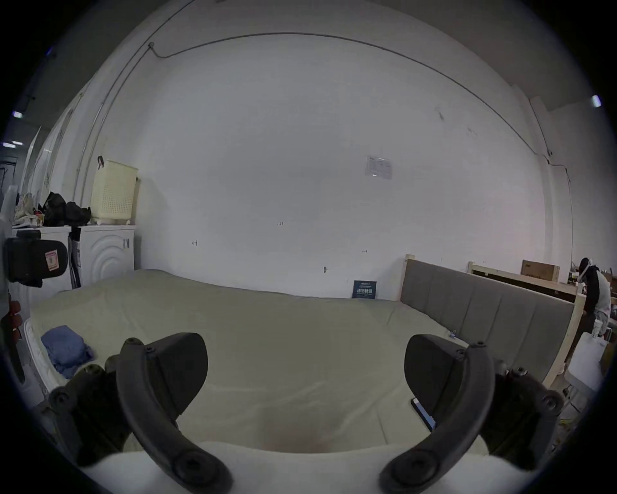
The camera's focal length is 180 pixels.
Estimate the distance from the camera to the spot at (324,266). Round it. 124 centimeters.
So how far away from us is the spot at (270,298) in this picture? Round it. 105 centimeters.
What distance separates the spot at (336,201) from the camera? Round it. 122 centimeters.
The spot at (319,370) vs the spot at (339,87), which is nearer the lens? The spot at (319,370).
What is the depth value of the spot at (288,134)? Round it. 116 centimeters.
